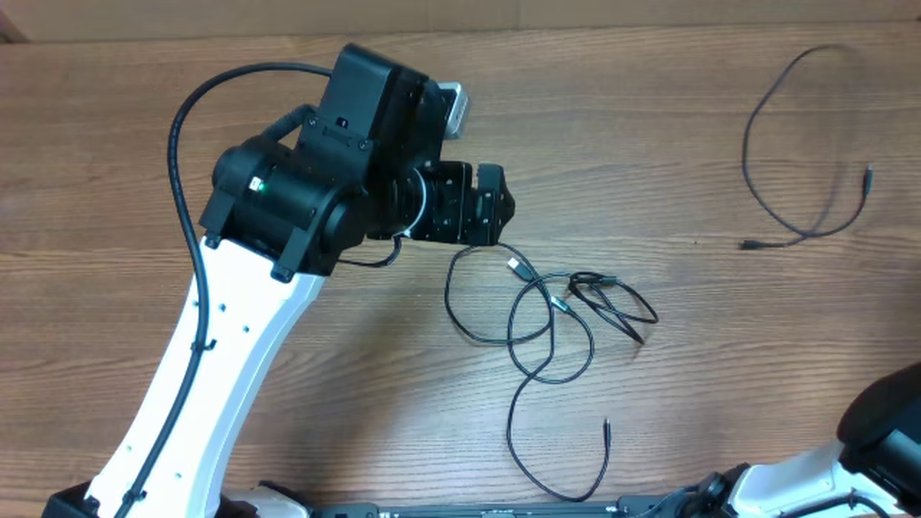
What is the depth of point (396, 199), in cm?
47.8
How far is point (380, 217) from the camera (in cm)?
47.2
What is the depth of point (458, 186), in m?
0.52
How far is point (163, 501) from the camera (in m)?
0.37
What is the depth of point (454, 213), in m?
0.52
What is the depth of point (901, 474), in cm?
46.7
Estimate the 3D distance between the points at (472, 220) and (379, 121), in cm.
13.5
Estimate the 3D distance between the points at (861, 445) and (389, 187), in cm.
38.8
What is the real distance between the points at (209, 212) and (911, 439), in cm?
48.4
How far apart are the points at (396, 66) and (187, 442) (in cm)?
25.6
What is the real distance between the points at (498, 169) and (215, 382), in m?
0.27
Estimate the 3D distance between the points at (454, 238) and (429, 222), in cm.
2.5
